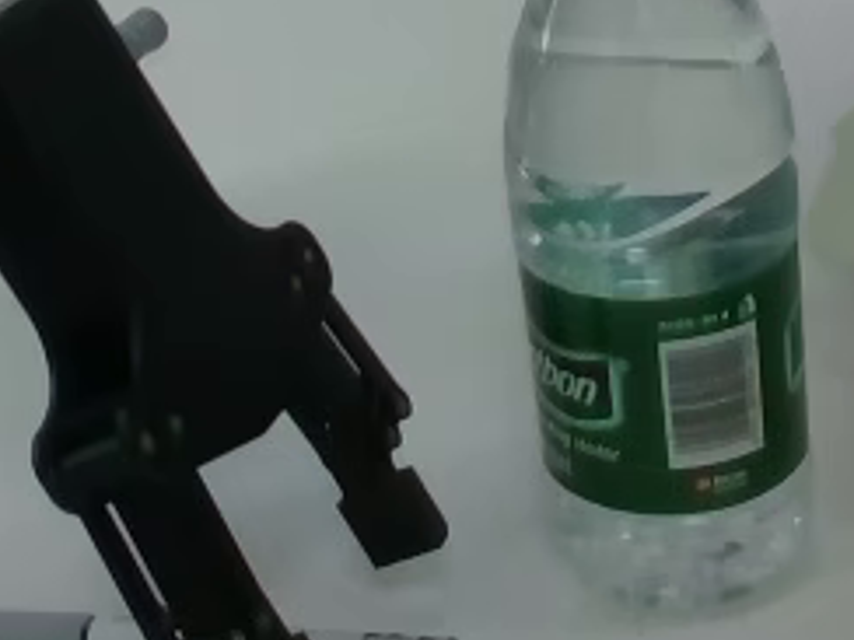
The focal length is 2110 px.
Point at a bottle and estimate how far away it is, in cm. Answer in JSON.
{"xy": [666, 278], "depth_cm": 42.3}
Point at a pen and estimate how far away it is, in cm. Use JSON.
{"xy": [22, 631], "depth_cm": 48.5}
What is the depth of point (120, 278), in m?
0.392
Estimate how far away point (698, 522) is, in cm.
44.9
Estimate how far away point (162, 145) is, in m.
0.398
